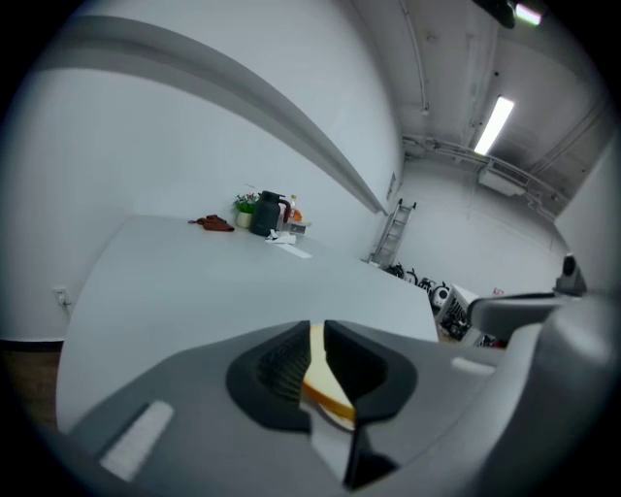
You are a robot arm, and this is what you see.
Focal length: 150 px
**Distance from camera to the spot at pixel (359, 115): does it exceed 500 mm? Answer yes or no.**
yes

**If I'm looking through this camera, how far away is the spot at pixel (211, 310) (mm)? Roughly is fine.**
about 190 mm

**depth check: the spot at pixel (403, 233) vs the spot at pixel (211, 238), which is farther**
the spot at pixel (403, 233)

